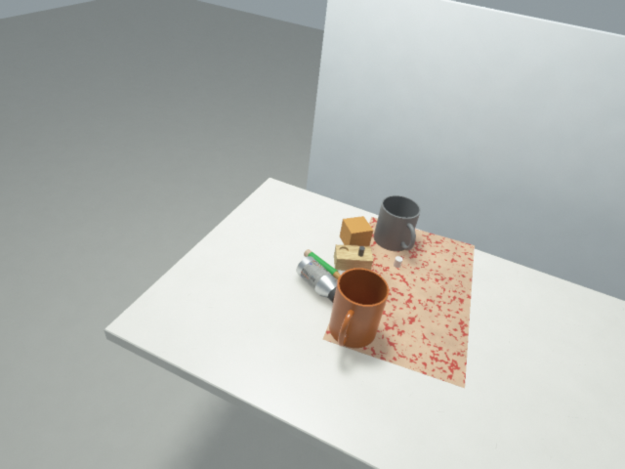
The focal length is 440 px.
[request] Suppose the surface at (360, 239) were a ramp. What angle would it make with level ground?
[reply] About 90°.
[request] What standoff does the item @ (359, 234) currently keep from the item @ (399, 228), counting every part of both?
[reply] About 24 millimetres.
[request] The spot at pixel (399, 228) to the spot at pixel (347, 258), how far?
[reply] About 142 millimetres.
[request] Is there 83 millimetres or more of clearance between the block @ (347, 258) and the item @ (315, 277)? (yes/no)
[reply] No.
